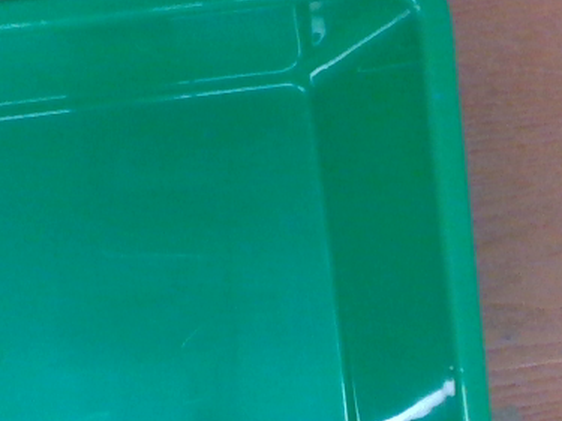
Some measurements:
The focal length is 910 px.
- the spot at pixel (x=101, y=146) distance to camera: 43.1cm
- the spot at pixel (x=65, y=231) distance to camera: 43.2cm
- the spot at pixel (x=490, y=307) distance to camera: 46.2cm
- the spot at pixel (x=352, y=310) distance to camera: 42.8cm
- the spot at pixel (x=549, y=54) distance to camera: 45.5cm
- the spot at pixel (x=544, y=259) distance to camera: 46.3cm
